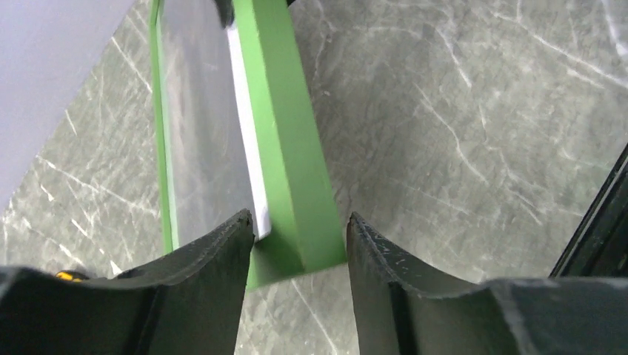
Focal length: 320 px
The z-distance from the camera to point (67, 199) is 0.50m.
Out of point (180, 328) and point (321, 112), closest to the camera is point (180, 328).
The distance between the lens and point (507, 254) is 0.28m.
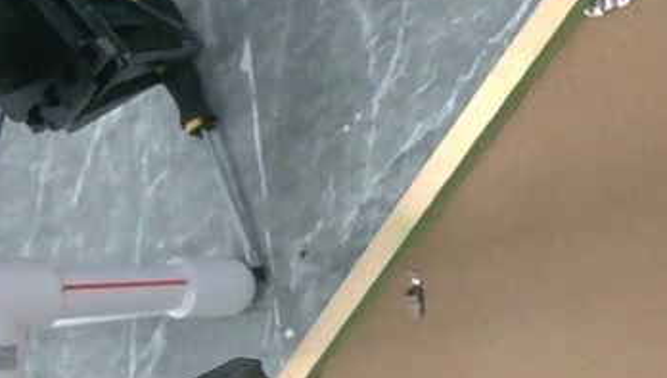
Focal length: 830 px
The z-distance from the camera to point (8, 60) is 0.45m.
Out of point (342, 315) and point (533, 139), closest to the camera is point (533, 139).
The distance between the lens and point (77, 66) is 0.46m.
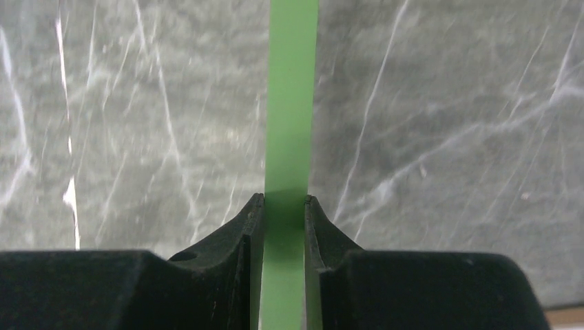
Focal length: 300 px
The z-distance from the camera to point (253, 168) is 0.22m.
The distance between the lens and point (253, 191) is 0.22m.
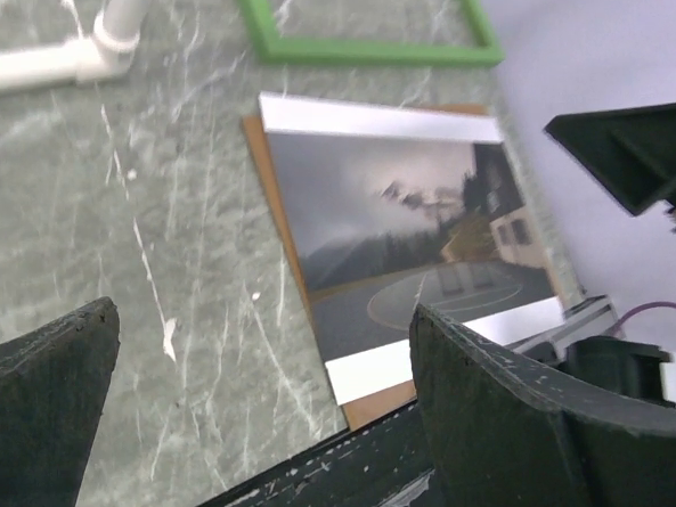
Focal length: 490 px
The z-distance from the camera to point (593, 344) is 0.49m.
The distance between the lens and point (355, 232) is 0.50m.
